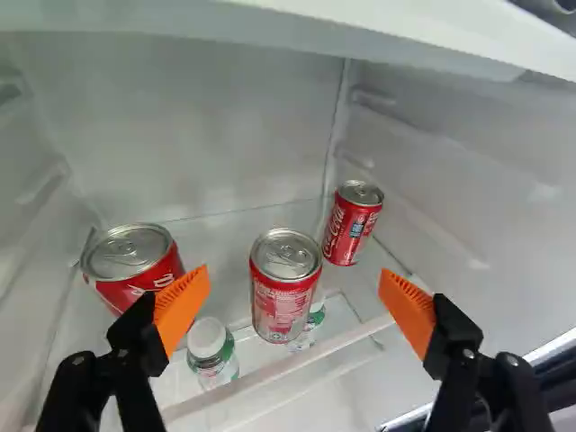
Judging by depth from the camera, is the glossy red cylindrical can at [280, 302] closer or farther than the slim red can at [353, 225]? closer
Horizontal direction for moving the broader red can at [130, 261] to the glossy red cylindrical can at [280, 302]? (left/right) right
Reply with right or left: which side of the slim red can at [353, 225] is the broader red can at [130, 261] on in the image? left
Looking at the gripper camera image, is the glossy red cylindrical can at [280, 302] wider than 2.4 cm? yes
With the gripper fingers opening to 10 cm, is the slim red can at [353, 225] narrow enough to fit between them? yes
